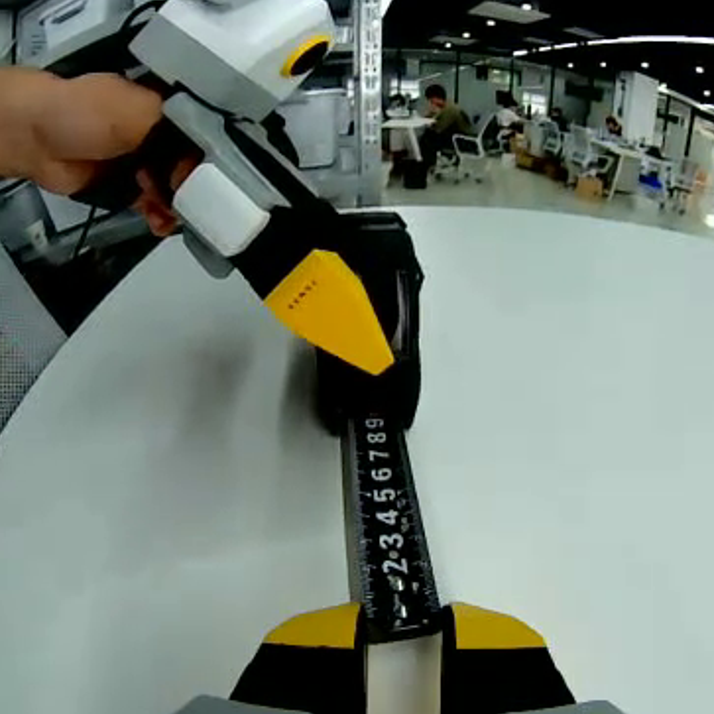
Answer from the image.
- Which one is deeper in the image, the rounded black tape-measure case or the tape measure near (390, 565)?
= rounded black tape-measure case
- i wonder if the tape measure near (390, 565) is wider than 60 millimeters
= no
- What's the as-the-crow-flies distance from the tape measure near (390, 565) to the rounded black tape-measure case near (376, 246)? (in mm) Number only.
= 115
